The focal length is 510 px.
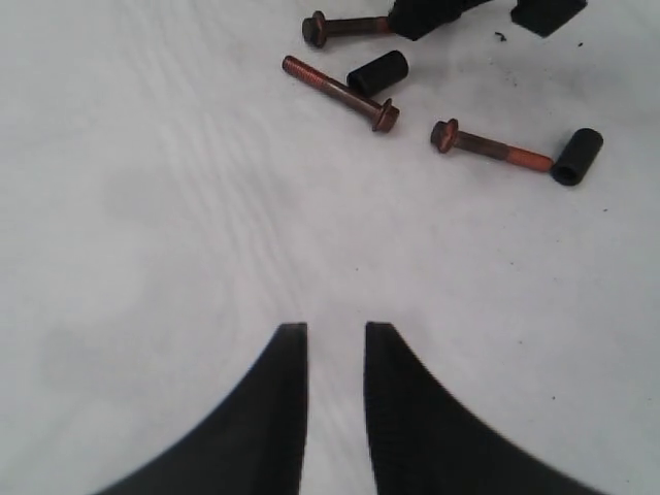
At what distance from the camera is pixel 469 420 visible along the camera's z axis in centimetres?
7.7

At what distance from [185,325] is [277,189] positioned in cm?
8.2

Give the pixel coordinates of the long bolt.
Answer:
(341, 93)

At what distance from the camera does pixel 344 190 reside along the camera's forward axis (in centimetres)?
27.3

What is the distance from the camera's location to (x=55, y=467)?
7.96 inches

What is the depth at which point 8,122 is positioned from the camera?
0.251 meters

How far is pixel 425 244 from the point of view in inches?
10.60

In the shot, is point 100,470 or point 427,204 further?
point 427,204

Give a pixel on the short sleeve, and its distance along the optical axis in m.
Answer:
(376, 73), 0.289 m

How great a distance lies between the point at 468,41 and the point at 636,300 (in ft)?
0.606

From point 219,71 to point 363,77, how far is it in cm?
8.1

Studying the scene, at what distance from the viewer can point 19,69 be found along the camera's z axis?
0.262m

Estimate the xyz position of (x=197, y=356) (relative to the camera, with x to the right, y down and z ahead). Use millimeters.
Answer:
(-59, 58, 227)

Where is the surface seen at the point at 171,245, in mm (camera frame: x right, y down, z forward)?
(-76, 10, 244)

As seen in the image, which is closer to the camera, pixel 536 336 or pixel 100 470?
pixel 100 470

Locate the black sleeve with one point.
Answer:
(578,155)

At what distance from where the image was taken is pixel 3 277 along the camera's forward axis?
0.225 metres

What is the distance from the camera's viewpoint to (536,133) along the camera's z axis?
31.3cm

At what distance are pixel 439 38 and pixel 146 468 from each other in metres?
0.316
